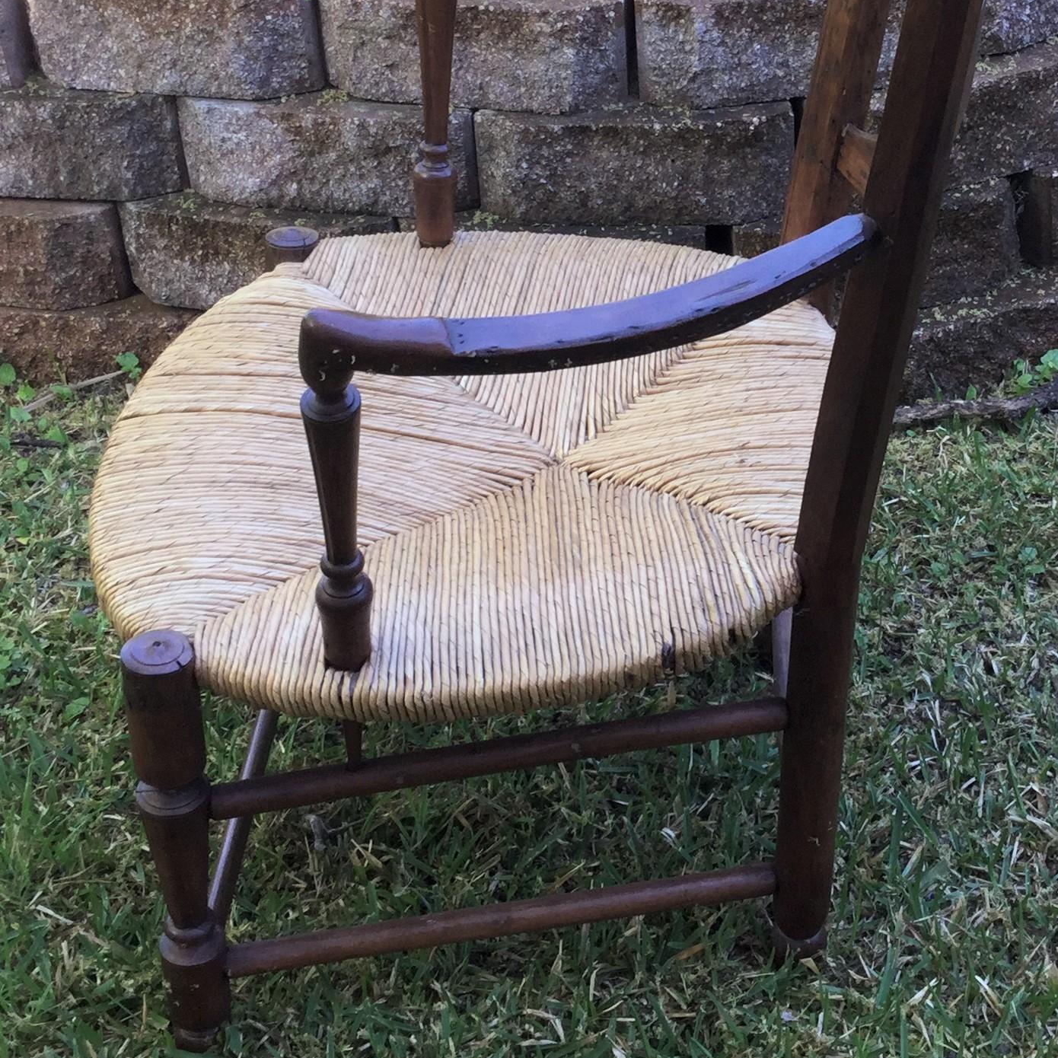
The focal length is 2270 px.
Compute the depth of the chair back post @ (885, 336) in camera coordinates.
1.457 metres

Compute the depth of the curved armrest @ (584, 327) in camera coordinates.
1.351 metres

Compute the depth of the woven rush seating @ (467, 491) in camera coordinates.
1.640 metres

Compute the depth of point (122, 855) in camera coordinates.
1.837 metres

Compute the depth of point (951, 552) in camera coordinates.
2.193 metres

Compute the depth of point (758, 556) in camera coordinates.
1.549 metres

